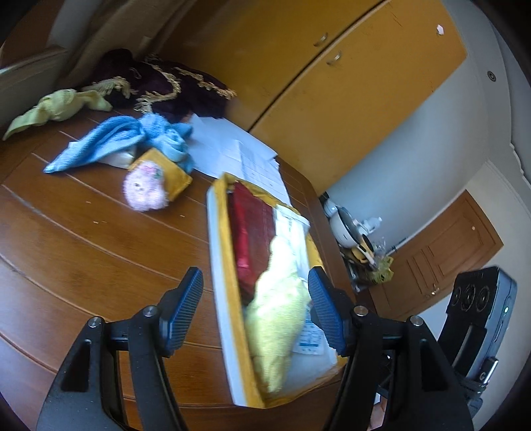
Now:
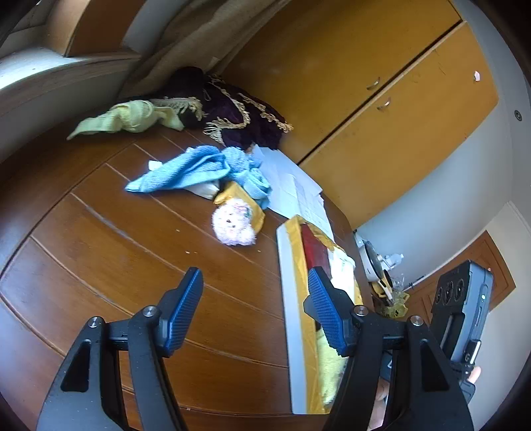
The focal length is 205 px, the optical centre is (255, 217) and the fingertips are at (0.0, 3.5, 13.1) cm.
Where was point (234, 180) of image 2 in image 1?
[154, 146]
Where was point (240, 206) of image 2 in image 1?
[149, 167]
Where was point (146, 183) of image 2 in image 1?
[60, 161]
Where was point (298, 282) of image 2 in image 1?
[222, 244]
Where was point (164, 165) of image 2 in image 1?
[78, 142]
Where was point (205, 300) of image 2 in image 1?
[111, 270]
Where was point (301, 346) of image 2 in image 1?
[229, 322]
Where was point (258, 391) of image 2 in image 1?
[180, 375]
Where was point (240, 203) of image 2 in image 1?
[149, 165]
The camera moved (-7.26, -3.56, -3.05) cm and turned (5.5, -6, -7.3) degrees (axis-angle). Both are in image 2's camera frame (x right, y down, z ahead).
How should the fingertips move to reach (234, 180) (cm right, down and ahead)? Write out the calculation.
In image 1: (154, 146)
Lens distortion: too large to triangulate
Depth by eye ≈ 30.2 cm
Right of the camera = (x - centre x) * depth / focal length = (234 - 255) * 30.2 / 205 = -3.1 cm
Down from the camera = (y - centre y) * depth / focal length = (180 - 217) * 30.2 / 205 = -5.5 cm
From the fingertips = (right, down, depth) - fingertips = (-3.1, -5.5, 30.2) - (0.0, 3.5, 13.1) = (-3.1, -9.0, 17.1) cm
Would closing now pinch that exact spot? no
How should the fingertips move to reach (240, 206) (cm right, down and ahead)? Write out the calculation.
In image 1: (149, 167)
Lens distortion: too large to triangulate
Depth by eye ≈ 25.0 cm
Right of the camera = (x - centre x) * depth / focal length = (240 - 255) * 25.0 / 205 = -1.8 cm
Down from the camera = (y - centre y) * depth / focal length = (206 - 217) * 25.0 / 205 = -1.3 cm
From the fingertips = (right, down, depth) - fingertips = (-1.8, -1.3, 25.0) - (0.0, 3.5, 13.1) = (-1.8, -4.8, 11.9) cm
Would closing now pinch that exact spot? no
